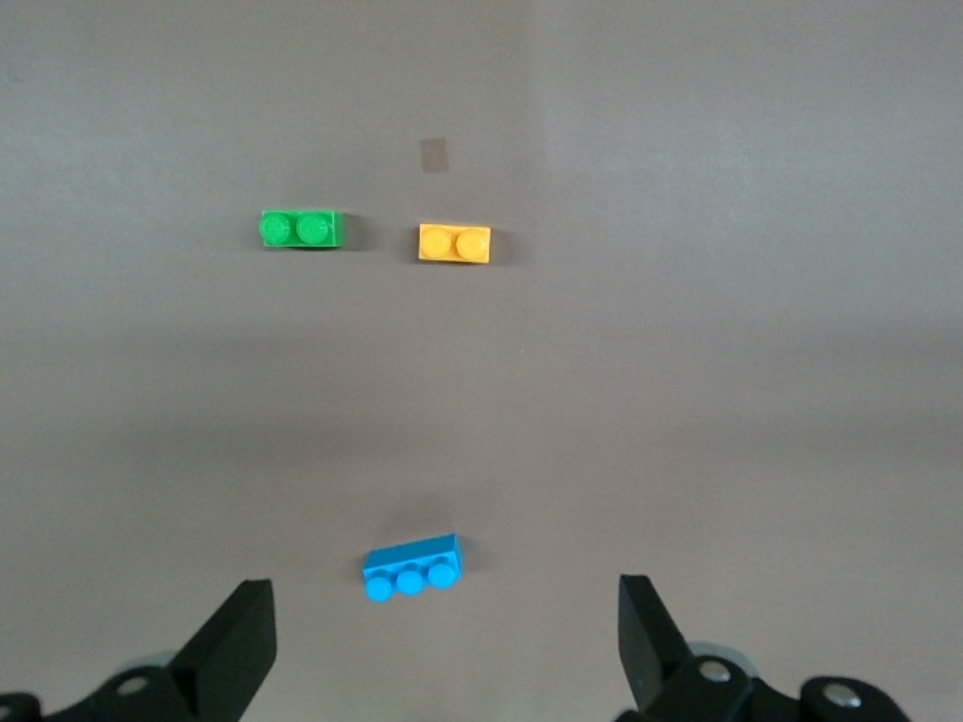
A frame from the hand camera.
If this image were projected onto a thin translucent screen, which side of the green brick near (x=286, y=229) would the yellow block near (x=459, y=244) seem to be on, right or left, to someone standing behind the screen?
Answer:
left
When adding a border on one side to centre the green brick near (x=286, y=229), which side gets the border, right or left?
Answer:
left
